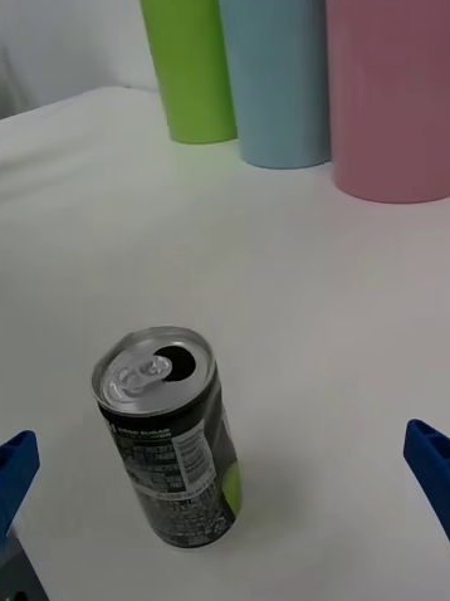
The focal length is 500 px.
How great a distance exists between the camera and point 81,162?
0.745 m

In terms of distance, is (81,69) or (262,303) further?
(81,69)

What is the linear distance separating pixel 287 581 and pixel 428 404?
13.6 cm

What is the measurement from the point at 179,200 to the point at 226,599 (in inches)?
17.56

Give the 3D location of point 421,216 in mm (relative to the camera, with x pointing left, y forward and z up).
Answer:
(-192, 482, 82)

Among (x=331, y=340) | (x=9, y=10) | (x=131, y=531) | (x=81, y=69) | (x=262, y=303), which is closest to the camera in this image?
(x=131, y=531)

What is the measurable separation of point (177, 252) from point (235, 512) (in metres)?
0.287

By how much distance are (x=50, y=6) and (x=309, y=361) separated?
128.7cm

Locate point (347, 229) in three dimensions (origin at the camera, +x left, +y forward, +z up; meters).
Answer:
(-0.119, 0.481, 0.069)

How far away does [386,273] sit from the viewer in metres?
0.413

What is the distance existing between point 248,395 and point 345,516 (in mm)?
99

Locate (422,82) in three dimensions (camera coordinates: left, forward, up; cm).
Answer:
(-17.6, 43.6, 19.4)

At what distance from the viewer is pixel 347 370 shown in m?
0.330

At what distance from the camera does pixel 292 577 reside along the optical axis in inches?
8.95

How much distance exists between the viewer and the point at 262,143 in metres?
0.615

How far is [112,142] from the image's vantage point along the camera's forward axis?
2.651 feet

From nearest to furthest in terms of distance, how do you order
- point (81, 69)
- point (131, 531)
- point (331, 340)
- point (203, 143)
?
point (131, 531)
point (331, 340)
point (203, 143)
point (81, 69)

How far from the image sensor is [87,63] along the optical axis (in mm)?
1223

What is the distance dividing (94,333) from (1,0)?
1499 mm

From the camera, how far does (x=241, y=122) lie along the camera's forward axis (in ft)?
2.057

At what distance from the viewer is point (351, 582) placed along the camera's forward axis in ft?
0.729

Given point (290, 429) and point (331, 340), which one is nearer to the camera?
point (290, 429)

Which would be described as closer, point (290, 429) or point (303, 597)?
point (303, 597)
